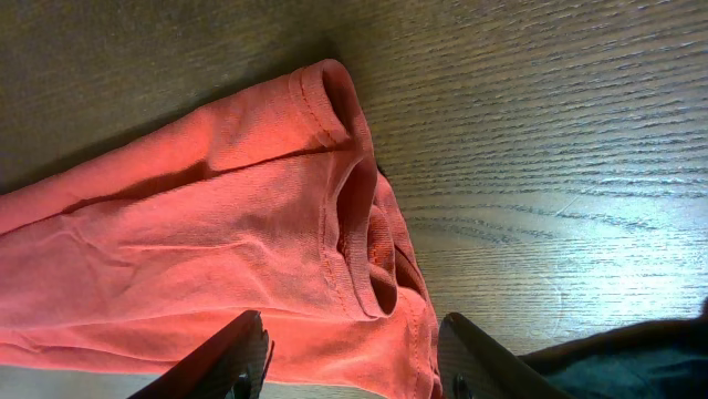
Depth of the surface at (706, 130) from the viewer, in metres? 0.114 m
Is the surface at (97, 345) or the surface at (169, 52) the nearer one? the surface at (169, 52)
Kindly provide the distance between the surface at (169, 52) and the surface at (706, 130). I need it in metres. 0.198 m
what's the real distance the surface at (434, 354) to the surface at (179, 151)
I need it in metres. 0.153 m
What is the distance between the surface at (212, 167) and the surface at (162, 115), measured point to point, in metres? 0.038 m
